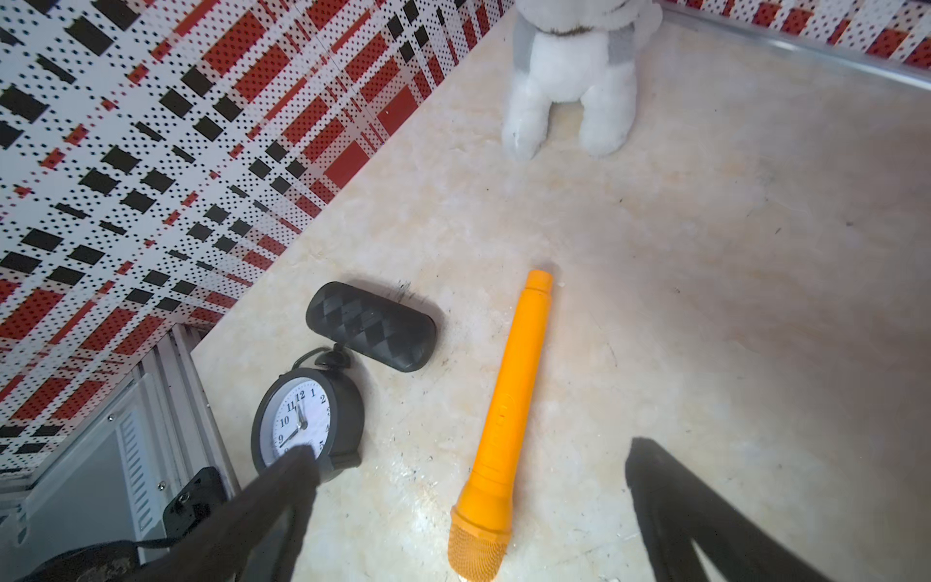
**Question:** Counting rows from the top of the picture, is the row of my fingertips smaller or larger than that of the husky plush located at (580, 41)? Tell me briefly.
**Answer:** The row number is larger for the fingertips.

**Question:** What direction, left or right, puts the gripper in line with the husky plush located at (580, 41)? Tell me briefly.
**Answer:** Easy: right.

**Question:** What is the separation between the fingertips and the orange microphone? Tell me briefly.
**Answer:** 17.9 cm, roughly.

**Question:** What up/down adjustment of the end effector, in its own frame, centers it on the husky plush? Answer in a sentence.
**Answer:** It's 13.8 cm up.

